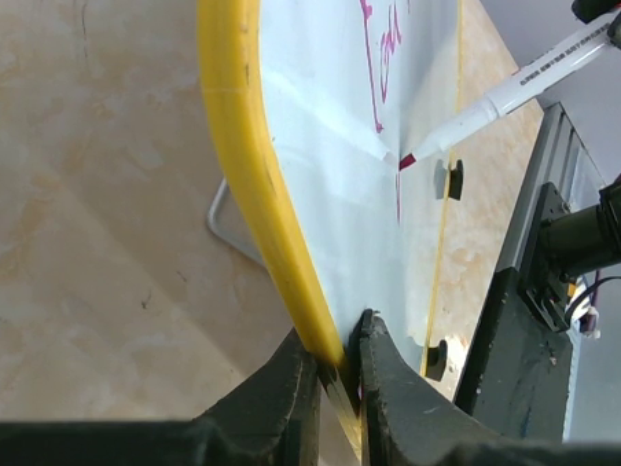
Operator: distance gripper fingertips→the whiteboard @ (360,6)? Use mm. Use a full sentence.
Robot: The gap between the jaw tips and the whiteboard @ (360,6) is about 82 millimetres.
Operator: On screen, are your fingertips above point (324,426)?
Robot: Yes.
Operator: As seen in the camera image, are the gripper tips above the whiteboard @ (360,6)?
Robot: No.
